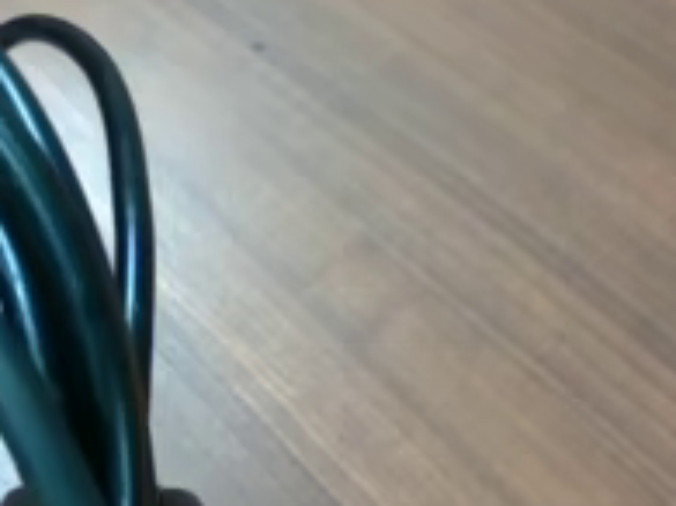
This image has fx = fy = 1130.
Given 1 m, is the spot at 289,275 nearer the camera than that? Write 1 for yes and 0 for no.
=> 1
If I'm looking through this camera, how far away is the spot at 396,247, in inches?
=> 21.9
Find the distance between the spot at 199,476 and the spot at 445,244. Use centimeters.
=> 16.5
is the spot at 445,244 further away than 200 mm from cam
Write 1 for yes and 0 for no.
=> 1
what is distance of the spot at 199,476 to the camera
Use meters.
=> 0.482
